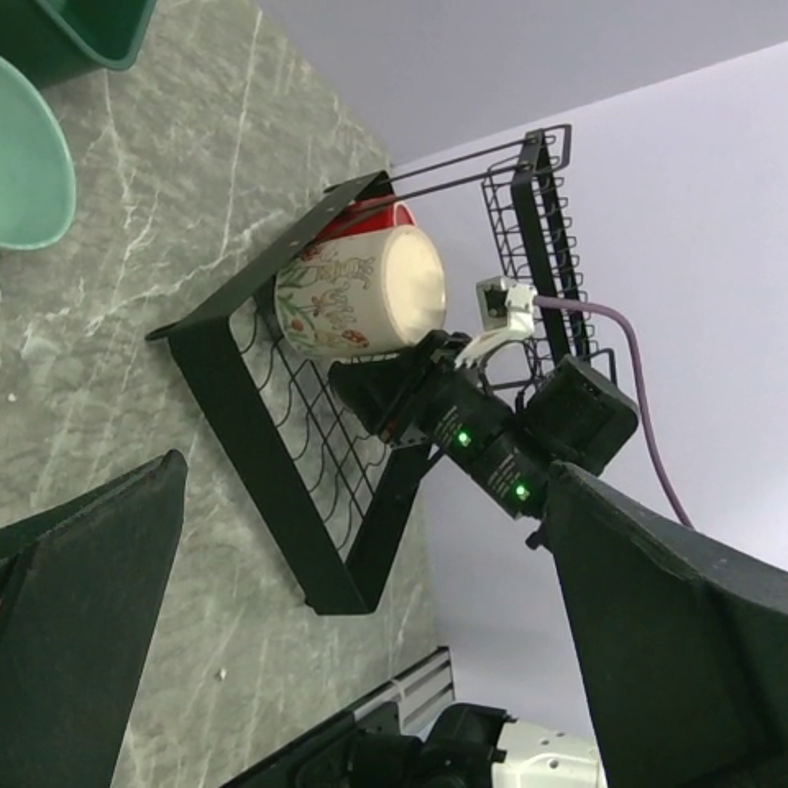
From one end to the other, the mug @ (365, 294) is roughly 14.3 cm.
